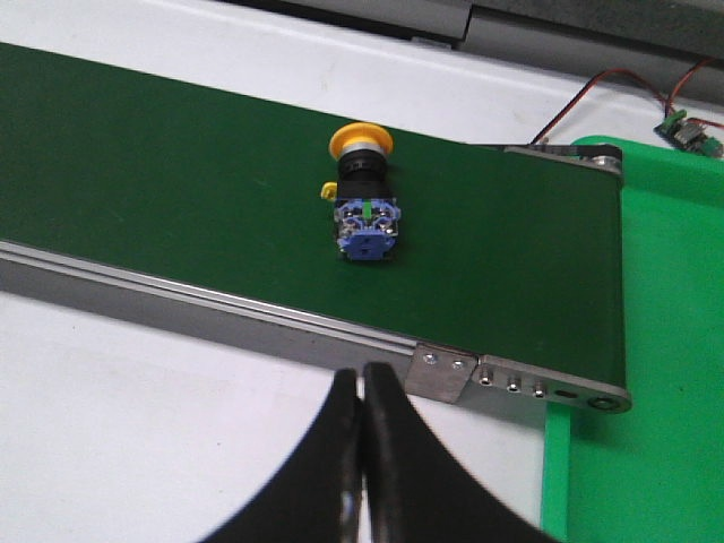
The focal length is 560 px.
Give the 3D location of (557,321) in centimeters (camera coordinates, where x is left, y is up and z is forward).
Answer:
(-10.8, -3.5, 30.5)

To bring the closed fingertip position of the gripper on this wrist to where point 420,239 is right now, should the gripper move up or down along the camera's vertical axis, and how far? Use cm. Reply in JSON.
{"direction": "up", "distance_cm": 4.3}

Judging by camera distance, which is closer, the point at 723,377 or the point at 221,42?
the point at 723,377

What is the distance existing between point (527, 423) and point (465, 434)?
4.0cm

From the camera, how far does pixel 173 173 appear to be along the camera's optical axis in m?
0.34

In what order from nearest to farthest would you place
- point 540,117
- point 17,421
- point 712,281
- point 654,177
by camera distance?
point 17,421 → point 712,281 → point 654,177 → point 540,117

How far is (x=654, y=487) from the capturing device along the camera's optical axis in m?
0.33

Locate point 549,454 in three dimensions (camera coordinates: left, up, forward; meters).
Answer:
(-0.104, -0.107, 0.307)

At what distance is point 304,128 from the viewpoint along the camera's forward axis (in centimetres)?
36.8

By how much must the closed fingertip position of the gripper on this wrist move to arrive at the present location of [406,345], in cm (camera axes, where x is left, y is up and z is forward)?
(-2.3, -1.5, 18.3)

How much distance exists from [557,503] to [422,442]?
254 mm

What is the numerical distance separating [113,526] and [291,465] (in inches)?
11.13

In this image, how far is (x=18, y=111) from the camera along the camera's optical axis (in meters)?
0.36

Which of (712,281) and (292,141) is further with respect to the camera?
(712,281)

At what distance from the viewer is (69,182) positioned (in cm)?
33.2

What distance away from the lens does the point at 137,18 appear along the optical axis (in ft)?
1.72

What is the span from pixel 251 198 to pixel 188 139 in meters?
0.06

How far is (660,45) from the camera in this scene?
1.587 feet

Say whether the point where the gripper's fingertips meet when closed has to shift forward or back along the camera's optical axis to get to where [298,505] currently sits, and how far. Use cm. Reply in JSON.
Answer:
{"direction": "back", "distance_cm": 4.9}

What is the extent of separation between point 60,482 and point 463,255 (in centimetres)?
26.0

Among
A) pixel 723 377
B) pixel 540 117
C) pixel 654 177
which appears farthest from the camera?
pixel 540 117

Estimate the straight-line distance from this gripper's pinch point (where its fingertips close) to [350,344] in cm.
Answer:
19.7

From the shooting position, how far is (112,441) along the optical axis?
1.068 feet

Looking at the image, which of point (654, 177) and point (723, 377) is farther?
point (654, 177)

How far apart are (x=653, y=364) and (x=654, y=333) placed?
2.4 centimetres

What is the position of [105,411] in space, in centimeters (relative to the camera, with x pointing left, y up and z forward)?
(15.0, -9.1, 33.4)

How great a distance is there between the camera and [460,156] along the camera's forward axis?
365 millimetres
